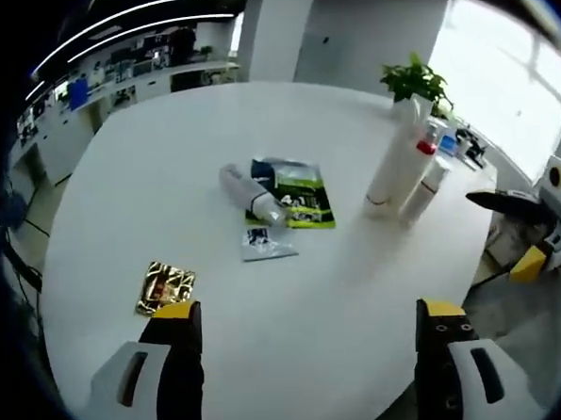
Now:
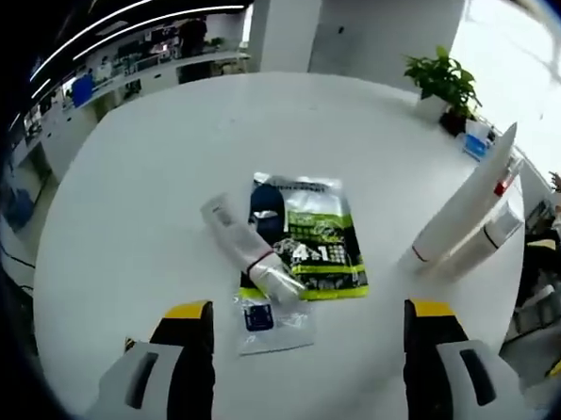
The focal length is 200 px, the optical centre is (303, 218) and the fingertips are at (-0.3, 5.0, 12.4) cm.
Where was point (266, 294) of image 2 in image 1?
[263, 220]
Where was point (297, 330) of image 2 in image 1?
[285, 245]
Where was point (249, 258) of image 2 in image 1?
[253, 194]
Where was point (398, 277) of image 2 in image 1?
[358, 218]
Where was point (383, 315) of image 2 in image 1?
[348, 240]
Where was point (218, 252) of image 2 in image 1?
[227, 203]
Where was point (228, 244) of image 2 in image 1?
[238, 189]
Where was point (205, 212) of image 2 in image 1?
[220, 172]
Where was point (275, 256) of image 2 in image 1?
[271, 195]
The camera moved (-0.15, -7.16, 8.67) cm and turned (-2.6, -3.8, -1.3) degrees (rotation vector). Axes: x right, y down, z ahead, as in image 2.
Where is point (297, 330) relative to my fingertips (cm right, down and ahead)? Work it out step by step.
In image 1: (285, 245)
Lens distortion: too large to triangulate
Depth by eye ≈ 14.6 cm
Right of the camera ≈ -0.5 cm
Down from the camera ≈ 9.2 cm
From the fingertips = (right, down, depth) − fingertips = (-0.5, 9.2, 14.6) − (-0.3, 5.0, 12.4) = (-0.2, 4.2, 2.2) cm
If I closed now, would that point be between the fingertips? no
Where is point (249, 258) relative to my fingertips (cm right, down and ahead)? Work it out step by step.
In image 1: (253, 194)
Lens distortion: small
With the camera's turn undone = (253, 194) rotated by (2.6, 3.8, 1.3) degrees = (267, 184)
Parallax in y = 184 − 258 = -74 px
Pixels from centre = 184 − 218 = -34 px
Depth = (focal length × move down − pixels from centre × move ahead) ÷ parallax = (200 × (-7.16) − (-34) × 8.67) ÷ (-74) = (-1432 − (-294.78)) ÷ (-74) = -1137.22 ÷ (-74) = 15.4 cm
Right of the camera ≈ -4.3 cm
Down from the camera ≈ 3.2 cm
From the fingertips = (right, down, depth) − fingertips = (-4.3, 3.2, 15.4) − (-0.3, 5.0, 12.4) = (-4.0, -1.8, 3.0) cm
If I closed now, would that point be between the fingertips? no
